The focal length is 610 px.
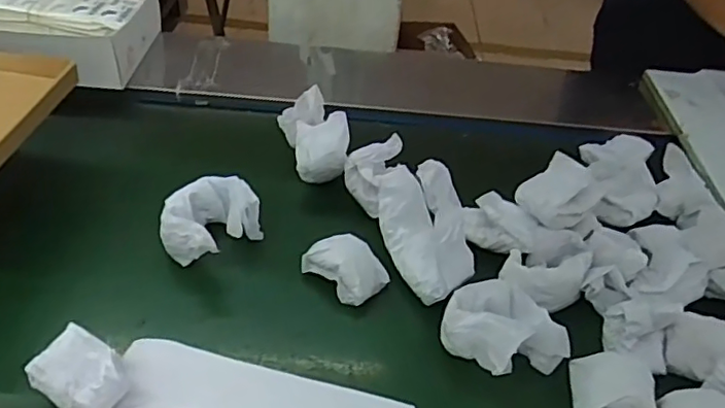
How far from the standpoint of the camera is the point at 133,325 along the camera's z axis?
788 millimetres

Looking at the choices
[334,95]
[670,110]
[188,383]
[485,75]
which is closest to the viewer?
[188,383]

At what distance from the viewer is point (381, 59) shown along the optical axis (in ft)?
7.338

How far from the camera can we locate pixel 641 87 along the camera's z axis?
1396mm

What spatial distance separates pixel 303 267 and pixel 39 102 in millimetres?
430

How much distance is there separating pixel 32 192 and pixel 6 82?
0.196 meters

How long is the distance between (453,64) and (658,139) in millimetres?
1108

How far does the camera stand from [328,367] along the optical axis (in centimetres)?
75.5

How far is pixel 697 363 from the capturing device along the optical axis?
0.766 metres

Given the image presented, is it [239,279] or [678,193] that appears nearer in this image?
[239,279]

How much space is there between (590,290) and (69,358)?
645 mm

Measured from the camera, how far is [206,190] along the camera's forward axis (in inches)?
34.95

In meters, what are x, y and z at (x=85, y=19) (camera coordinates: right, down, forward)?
(-0.516, -0.345, 1.148)

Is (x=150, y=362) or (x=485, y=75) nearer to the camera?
(x=150, y=362)

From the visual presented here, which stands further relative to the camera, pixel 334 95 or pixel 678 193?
pixel 334 95

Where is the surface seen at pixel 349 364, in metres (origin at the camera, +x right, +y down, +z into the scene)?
(-0.016, 0.198, 0.760)

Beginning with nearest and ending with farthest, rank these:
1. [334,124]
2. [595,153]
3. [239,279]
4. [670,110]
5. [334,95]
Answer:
1. [239,279]
2. [334,124]
3. [595,153]
4. [670,110]
5. [334,95]

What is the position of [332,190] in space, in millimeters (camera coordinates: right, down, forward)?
(-49, -22, 982)

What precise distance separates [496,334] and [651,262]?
31.3 centimetres

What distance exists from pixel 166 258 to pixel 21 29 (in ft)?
1.959

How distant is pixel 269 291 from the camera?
2.747 feet

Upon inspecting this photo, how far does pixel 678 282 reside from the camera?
2.683ft

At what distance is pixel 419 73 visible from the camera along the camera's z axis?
2189mm
